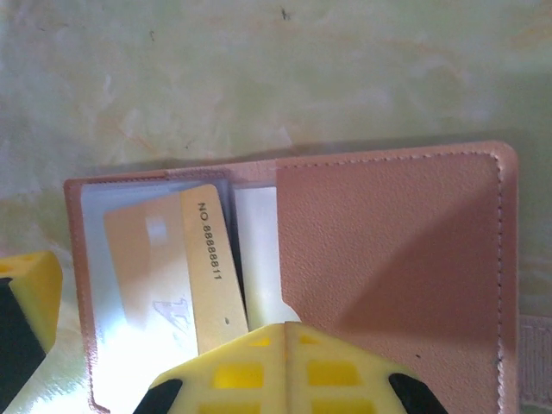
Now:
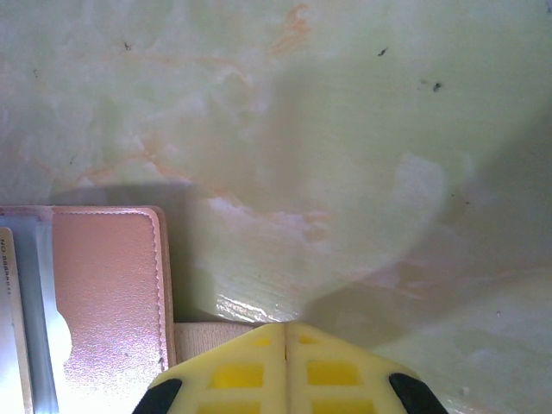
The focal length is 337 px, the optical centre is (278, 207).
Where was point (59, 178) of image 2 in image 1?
[169, 162]
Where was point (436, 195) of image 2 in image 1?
out of view
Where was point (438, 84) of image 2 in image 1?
out of view
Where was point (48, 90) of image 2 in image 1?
[167, 58]
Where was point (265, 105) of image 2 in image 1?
[484, 114]
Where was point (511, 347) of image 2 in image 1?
out of view
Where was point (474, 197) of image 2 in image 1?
out of view
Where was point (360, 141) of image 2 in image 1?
out of view
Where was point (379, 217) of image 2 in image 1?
out of view
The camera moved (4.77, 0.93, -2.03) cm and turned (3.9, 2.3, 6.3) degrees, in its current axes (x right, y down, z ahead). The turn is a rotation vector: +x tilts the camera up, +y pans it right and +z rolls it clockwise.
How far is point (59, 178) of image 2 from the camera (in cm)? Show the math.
Same point in image 1: (169, 162)
Lens distortion: small
Without the rotation = (169, 162) rotated by (-3.9, -2.3, -6.3) degrees = (151, 198)
Shift in x = 151 - 59 = 92 px
Pixels from centre = 151 - 278 = -127 px
Depth = (focal length * move right - pixels from centre * move ahead) / shift = (337 * 4.77 - (-127) * (-2.03)) / 92 = (1607.49 - 257.81) / 92 = 1349.68 / 92 = 14.7 cm
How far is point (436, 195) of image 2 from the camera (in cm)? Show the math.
Same point in image 1: out of view, so can't triangulate
Estimated depth: about 8.7 cm
